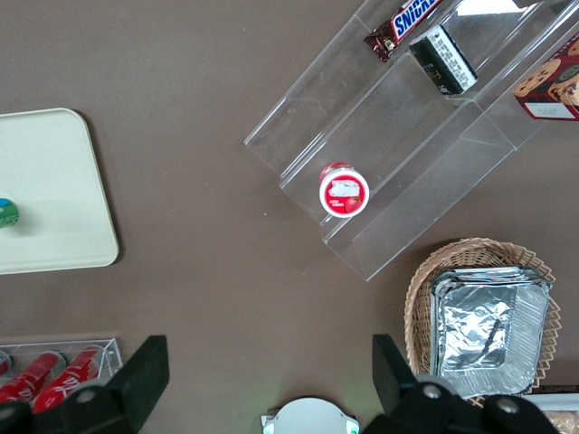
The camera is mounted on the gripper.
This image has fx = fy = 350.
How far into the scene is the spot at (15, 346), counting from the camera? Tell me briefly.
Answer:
667 mm, roughly.
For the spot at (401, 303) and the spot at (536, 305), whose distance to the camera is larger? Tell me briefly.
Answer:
The spot at (401, 303), by depth.
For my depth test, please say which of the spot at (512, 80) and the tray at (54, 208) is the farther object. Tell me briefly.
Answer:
The tray at (54, 208) lies farther out.
